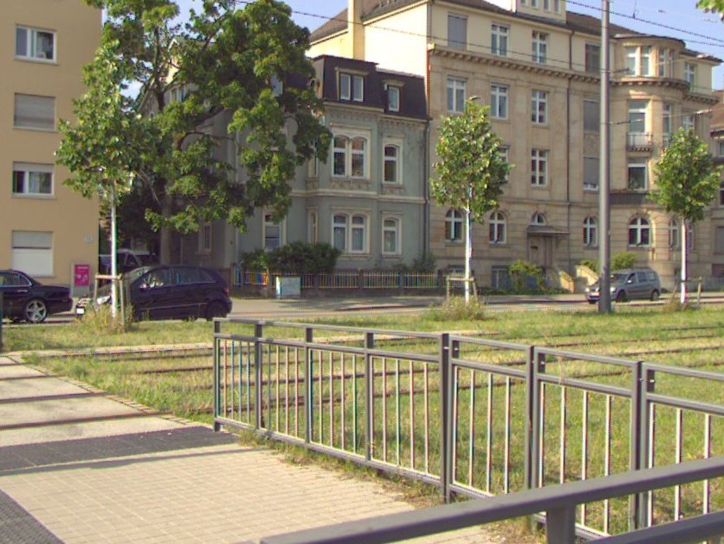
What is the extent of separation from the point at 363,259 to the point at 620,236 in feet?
71.6

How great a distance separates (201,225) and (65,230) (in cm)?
806

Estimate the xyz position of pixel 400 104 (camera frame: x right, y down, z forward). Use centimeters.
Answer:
(212, -909, 4835)

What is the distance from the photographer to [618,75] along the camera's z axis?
58.8 meters

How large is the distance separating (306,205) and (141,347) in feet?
100

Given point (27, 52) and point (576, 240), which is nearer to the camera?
point (27, 52)

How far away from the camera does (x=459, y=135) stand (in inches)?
922

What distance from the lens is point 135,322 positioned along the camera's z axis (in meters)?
18.5

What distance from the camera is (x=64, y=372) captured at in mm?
10558

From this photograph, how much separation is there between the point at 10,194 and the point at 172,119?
7.59 m

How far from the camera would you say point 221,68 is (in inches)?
1407

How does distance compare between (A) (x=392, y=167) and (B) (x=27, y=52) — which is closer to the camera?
(B) (x=27, y=52)

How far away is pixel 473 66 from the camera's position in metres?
51.7

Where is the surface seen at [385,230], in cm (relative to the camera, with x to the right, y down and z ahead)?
(121, -226, 4840)

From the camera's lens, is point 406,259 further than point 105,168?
Yes

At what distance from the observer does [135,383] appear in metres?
9.84

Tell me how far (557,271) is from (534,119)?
9696 millimetres

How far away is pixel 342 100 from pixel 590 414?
3655cm

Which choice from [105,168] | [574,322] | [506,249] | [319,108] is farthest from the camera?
[506,249]

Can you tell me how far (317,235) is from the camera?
4350cm

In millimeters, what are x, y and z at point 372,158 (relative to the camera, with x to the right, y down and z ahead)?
(471, -5823, 45524)

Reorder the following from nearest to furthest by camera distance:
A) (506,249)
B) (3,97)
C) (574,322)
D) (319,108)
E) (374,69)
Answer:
(574,322), (3,97), (319,108), (374,69), (506,249)

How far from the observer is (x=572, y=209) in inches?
2261
